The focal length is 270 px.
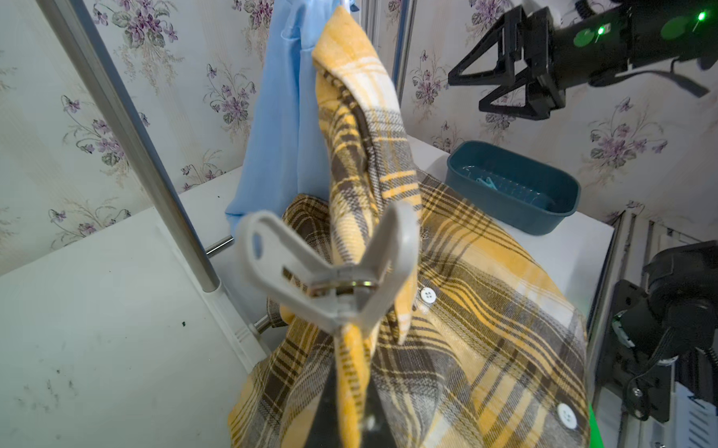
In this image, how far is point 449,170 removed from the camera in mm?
577

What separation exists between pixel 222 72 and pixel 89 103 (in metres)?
0.232

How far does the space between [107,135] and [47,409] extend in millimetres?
388

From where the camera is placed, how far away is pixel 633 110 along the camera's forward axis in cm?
52.3

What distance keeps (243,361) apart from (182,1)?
0.568 metres

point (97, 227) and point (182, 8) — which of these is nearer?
point (182, 8)

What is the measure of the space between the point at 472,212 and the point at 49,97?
61.9cm

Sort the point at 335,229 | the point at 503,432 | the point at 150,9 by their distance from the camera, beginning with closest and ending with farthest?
the point at 335,229, the point at 503,432, the point at 150,9

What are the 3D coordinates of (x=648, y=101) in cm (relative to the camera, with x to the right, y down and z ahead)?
(53.4, -21.3, 50.6)

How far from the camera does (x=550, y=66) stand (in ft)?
0.909

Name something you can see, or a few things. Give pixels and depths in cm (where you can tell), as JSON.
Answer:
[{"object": "teal bin", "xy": [512, 217], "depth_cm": 53.7}, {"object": "grey clothespin", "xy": [329, 271]}]

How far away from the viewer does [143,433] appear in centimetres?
29.5

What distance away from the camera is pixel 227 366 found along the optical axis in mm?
345

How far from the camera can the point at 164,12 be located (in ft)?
1.460

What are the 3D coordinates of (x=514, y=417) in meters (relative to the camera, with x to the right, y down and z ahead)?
(0.099, 0.116, 0.177)

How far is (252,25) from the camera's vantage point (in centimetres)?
55.7

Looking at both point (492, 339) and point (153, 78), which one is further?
point (153, 78)

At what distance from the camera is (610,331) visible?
405mm
